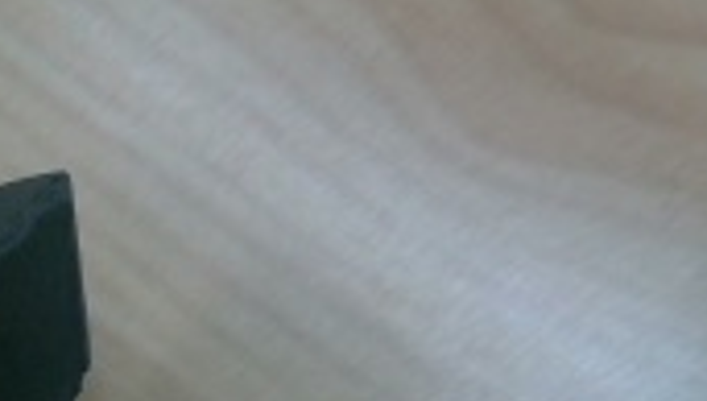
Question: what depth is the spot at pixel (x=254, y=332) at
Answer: 0.112 m.

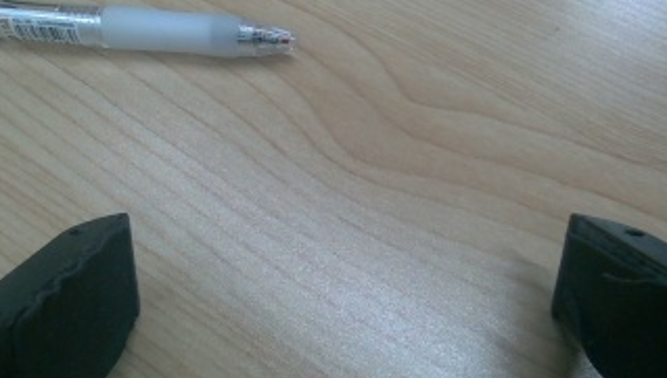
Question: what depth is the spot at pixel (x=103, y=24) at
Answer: 0.123 m.

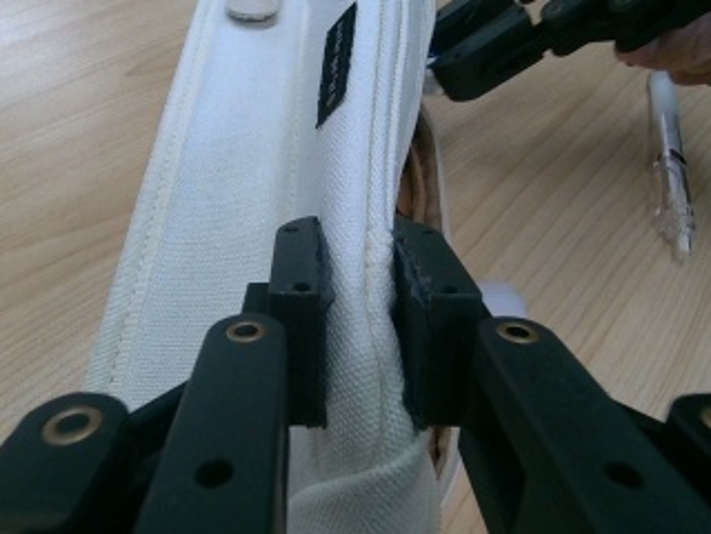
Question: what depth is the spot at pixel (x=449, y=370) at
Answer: 0.086 m.

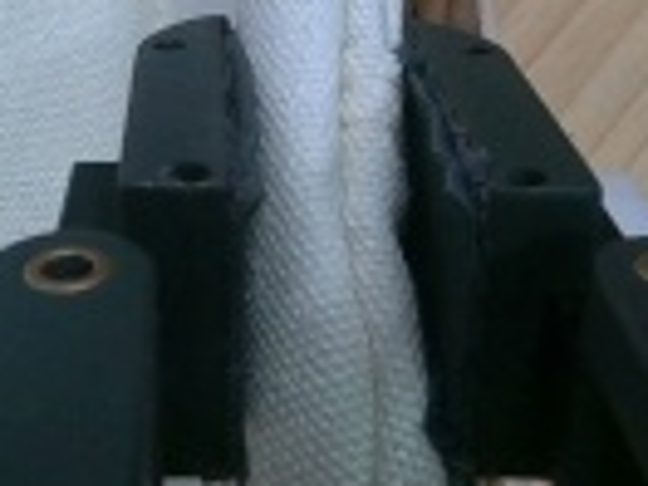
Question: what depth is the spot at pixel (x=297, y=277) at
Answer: 0.095 m.

